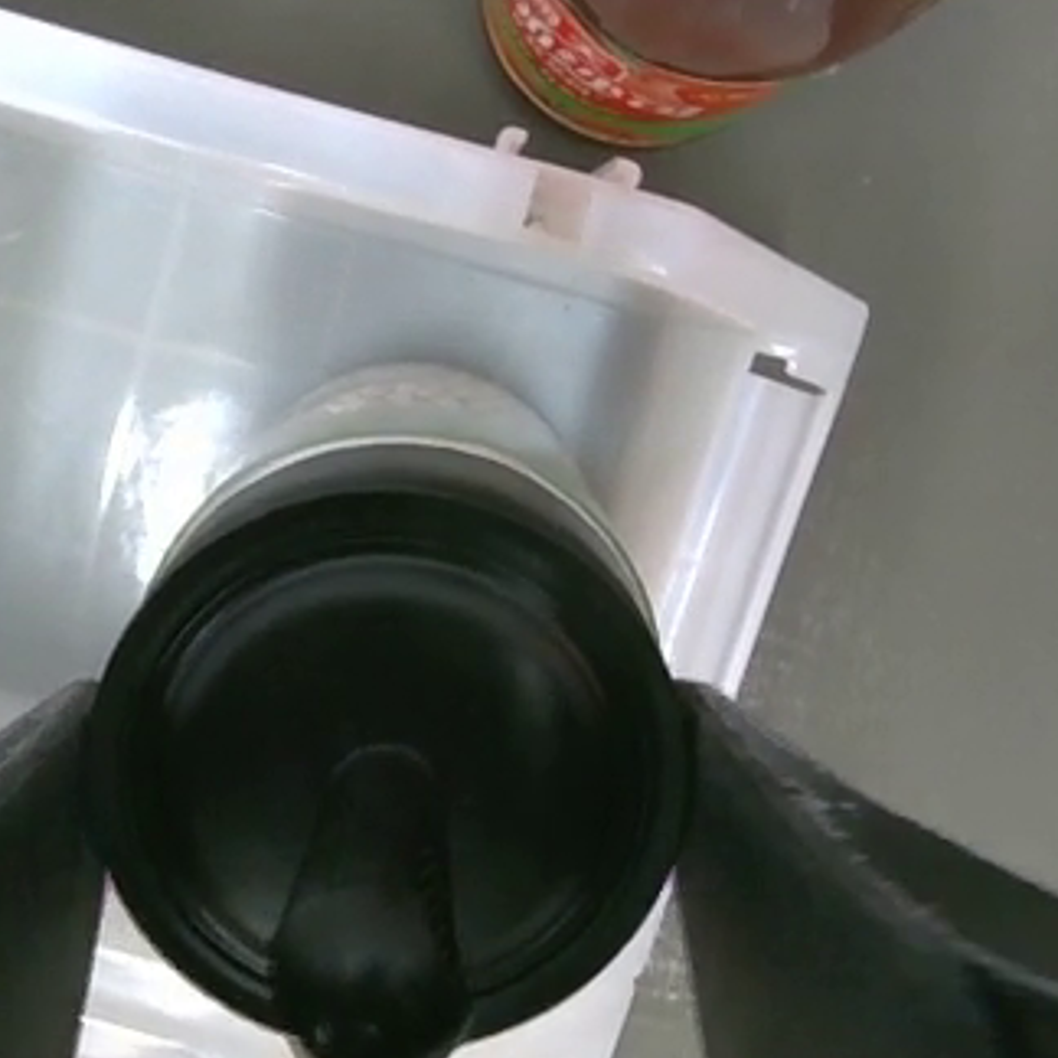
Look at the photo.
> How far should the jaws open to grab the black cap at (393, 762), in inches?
roughly 2.2 in
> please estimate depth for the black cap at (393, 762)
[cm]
roughly 11.4 cm
